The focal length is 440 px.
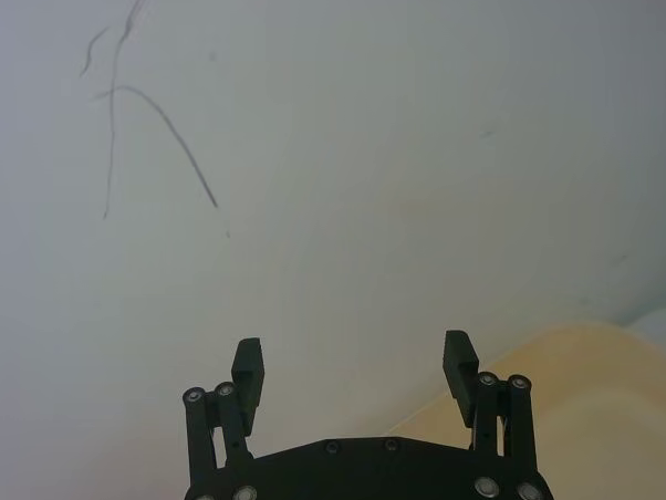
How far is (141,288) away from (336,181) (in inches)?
6.84

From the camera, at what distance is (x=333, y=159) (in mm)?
315

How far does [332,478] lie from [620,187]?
36.7cm

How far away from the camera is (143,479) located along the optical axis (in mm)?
399

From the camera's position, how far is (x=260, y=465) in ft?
0.356

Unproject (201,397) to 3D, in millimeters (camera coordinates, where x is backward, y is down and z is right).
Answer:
(-146, 50, -44)

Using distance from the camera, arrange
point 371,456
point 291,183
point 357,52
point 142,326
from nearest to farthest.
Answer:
point 371,456
point 357,52
point 291,183
point 142,326

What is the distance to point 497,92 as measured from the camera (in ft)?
1.026

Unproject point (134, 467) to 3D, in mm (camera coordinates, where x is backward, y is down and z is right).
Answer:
(-394, 199, -182)

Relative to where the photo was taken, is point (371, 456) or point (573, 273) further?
point (573, 273)

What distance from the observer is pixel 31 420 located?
370 millimetres

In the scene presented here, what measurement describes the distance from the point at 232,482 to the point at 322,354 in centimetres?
27.9

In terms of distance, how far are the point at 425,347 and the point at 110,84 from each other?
31.8cm

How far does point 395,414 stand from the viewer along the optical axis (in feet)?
1.346

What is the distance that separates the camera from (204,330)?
36.1 cm

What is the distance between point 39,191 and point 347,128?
218 mm

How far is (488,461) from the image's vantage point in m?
0.106

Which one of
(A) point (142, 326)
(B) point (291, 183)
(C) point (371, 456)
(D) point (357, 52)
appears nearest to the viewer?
(C) point (371, 456)

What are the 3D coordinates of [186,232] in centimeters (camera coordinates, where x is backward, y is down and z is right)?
(-32.5, -1.3, -10.9)

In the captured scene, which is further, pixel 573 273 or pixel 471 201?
pixel 573 273

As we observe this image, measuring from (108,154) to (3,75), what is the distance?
0.075 m

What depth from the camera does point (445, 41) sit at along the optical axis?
0.293 metres

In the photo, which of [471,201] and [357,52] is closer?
[357,52]
